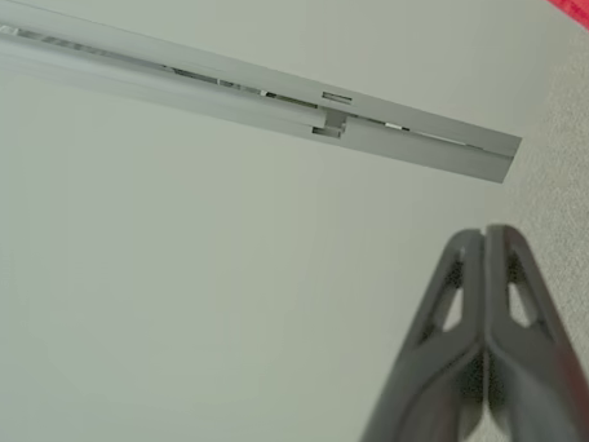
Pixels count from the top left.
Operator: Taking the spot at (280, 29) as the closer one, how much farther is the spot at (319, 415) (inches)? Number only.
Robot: 14.1
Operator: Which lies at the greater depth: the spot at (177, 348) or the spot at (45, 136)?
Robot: spot at (177, 348)
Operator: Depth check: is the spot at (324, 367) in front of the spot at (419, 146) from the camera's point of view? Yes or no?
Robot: no
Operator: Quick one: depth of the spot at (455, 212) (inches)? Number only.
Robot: 33.6
